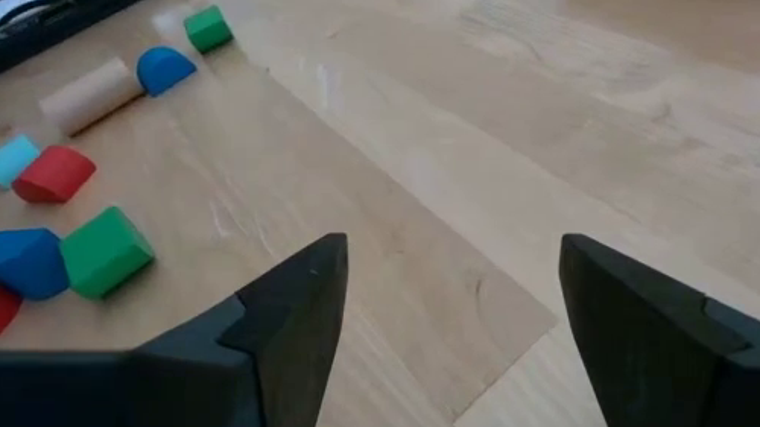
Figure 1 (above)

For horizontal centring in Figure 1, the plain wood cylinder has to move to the right.
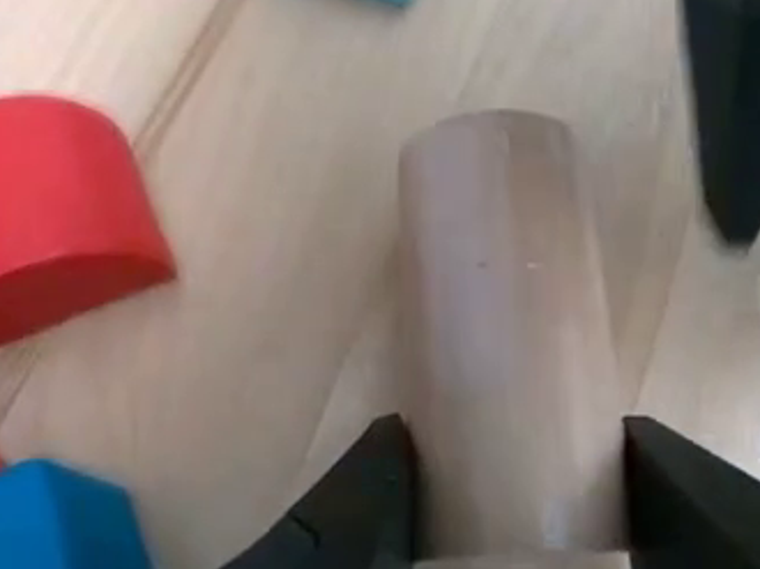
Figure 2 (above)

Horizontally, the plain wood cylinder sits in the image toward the right.
